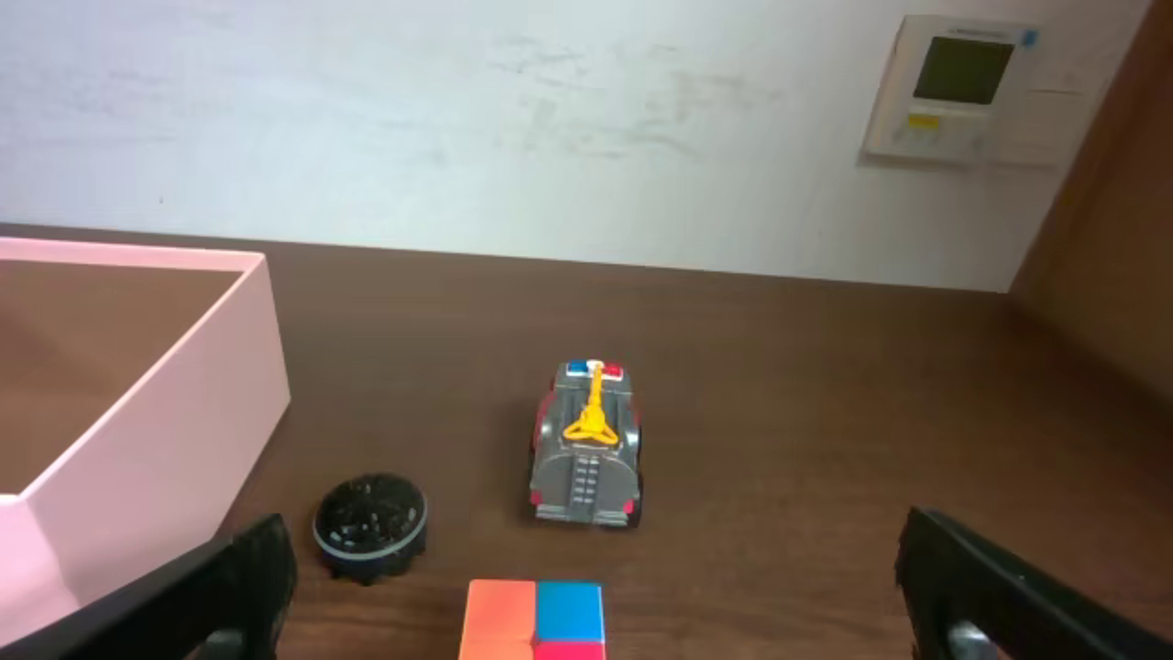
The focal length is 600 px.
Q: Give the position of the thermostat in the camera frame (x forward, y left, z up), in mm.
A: [544, -353, 219]
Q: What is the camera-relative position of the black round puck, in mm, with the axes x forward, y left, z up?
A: [276, 99, -91]
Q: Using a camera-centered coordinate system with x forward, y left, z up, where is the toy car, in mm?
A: [263, -3, -54]
